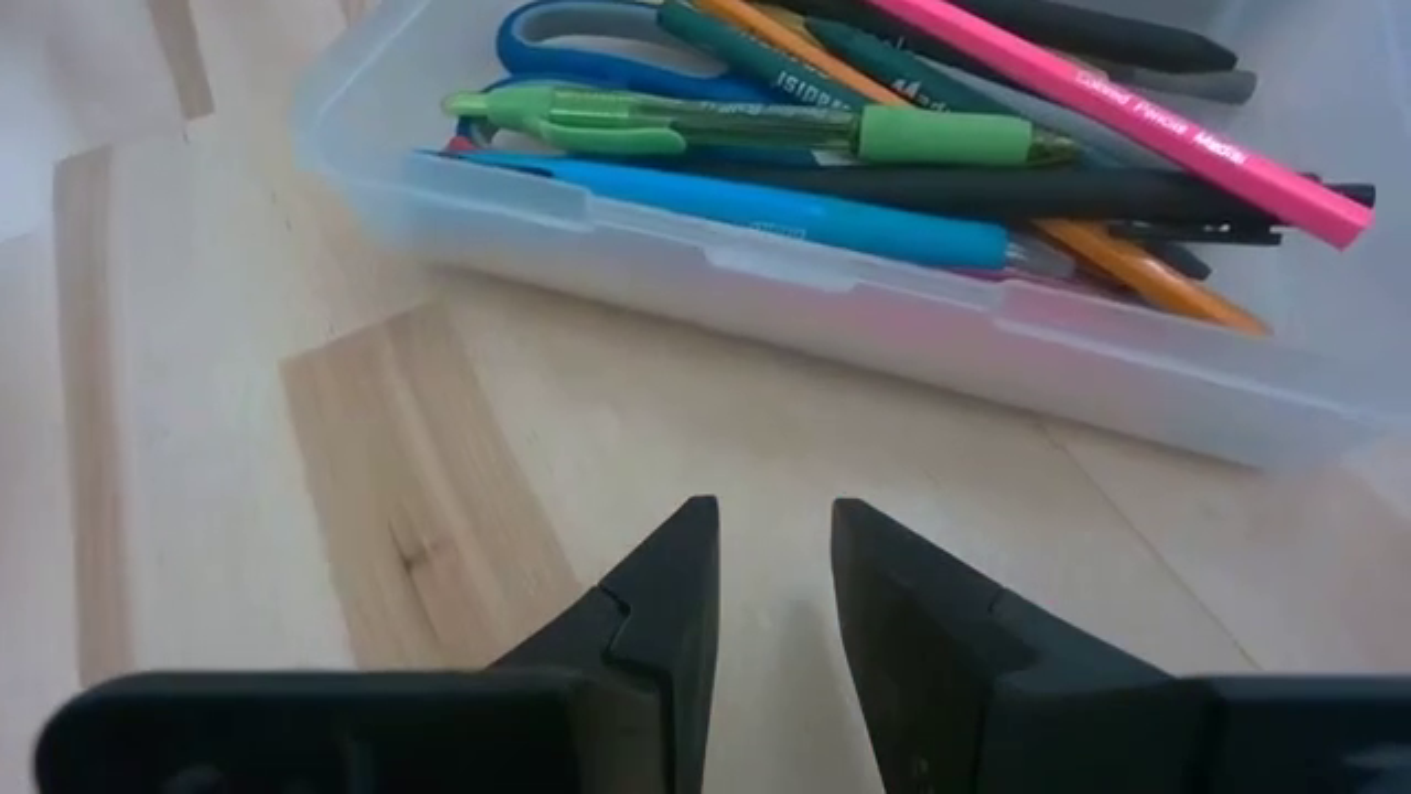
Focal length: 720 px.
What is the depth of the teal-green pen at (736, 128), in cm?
16.0
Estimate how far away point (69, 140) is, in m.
0.202
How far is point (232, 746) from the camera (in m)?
0.036
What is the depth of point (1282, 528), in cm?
12.8
